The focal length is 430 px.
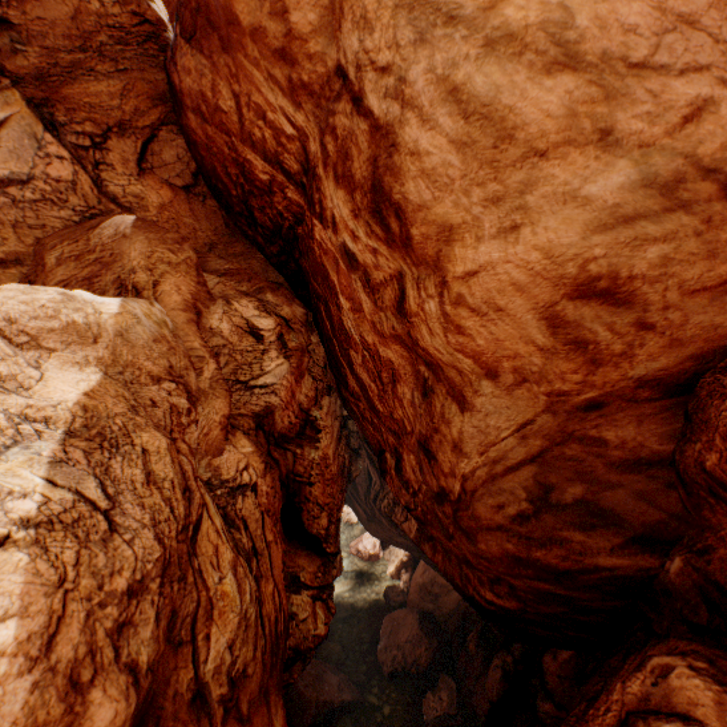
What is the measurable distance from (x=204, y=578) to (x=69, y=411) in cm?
362

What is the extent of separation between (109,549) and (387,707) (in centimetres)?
2408

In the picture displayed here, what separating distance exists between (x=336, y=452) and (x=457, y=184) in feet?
34.4

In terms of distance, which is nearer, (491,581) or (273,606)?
(273,606)

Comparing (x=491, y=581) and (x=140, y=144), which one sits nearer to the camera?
(x=491, y=581)

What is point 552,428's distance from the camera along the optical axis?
9276 mm

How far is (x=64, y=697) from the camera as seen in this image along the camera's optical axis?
4690 millimetres

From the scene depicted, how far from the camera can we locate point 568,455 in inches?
365

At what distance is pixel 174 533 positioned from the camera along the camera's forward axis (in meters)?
7.07

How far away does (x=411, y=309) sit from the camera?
9.79 meters

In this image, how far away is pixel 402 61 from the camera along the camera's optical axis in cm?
765

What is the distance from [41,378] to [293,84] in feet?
27.7

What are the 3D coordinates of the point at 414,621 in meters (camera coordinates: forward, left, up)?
(25.94, -3.14, -15.61)

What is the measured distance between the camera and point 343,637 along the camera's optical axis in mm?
28108

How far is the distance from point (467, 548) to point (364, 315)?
23.2 ft

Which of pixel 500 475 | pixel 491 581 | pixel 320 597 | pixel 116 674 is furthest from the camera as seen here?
pixel 320 597

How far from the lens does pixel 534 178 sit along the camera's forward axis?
7456 millimetres

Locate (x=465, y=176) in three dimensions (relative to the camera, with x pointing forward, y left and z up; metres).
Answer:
(7.74, -1.92, 3.48)

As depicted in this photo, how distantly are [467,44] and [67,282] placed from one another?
1114 cm

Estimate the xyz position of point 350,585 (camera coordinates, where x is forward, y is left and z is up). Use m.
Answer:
(33.09, 0.91, -17.03)

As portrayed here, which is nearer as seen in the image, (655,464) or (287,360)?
(655,464)

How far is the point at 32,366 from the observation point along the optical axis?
25.1 feet

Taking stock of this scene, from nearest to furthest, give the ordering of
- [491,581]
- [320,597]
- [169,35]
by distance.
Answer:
[491,581] → [320,597] → [169,35]
